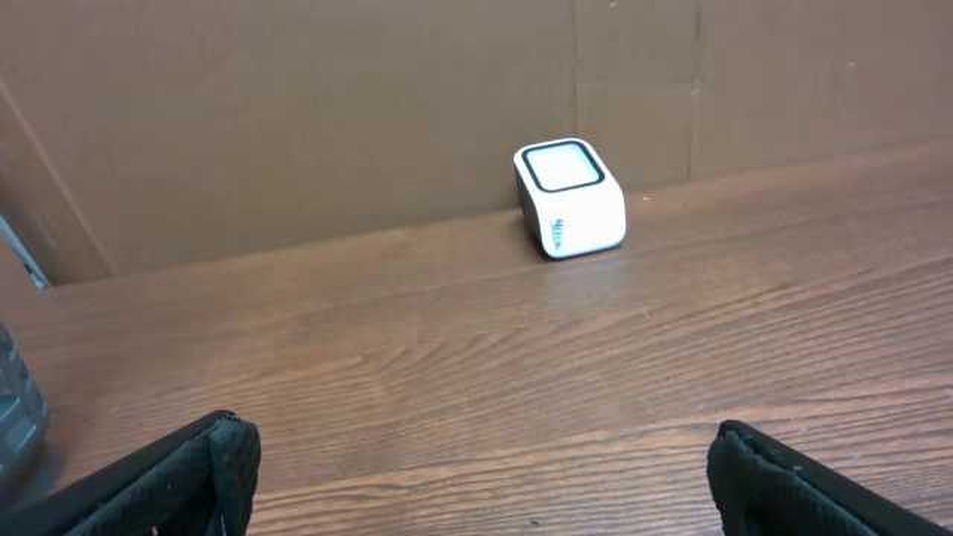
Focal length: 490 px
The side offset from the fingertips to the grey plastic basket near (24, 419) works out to 29.3 centimeters to the left.
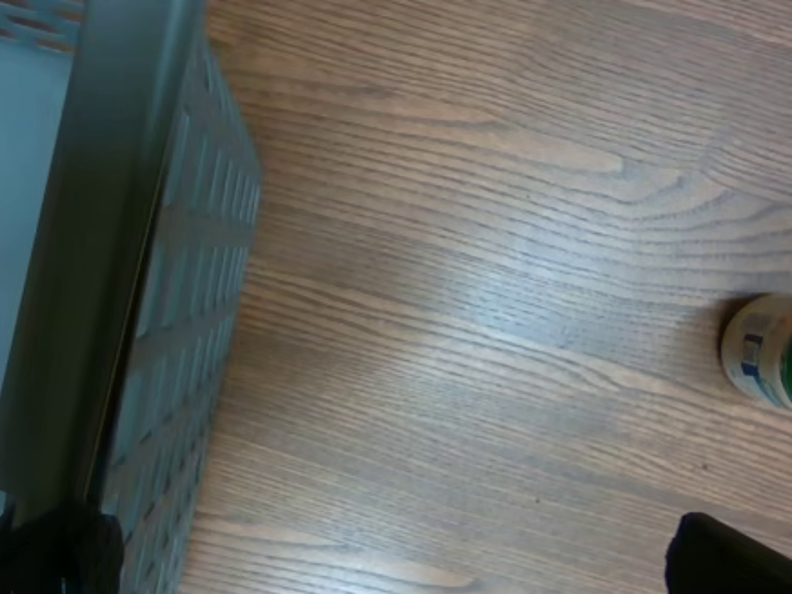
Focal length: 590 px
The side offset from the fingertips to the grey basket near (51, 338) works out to 5.7 centimeters to the left.
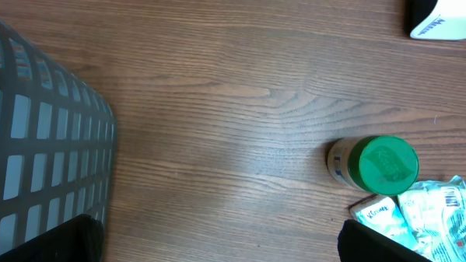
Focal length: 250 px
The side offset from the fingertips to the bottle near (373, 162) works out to 16.8 centimeters to the right.
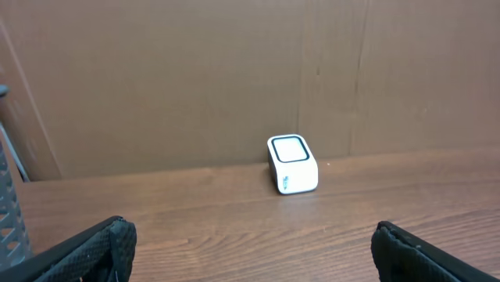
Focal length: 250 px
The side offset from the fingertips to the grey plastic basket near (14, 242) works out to 30.6 centimeters to the left.
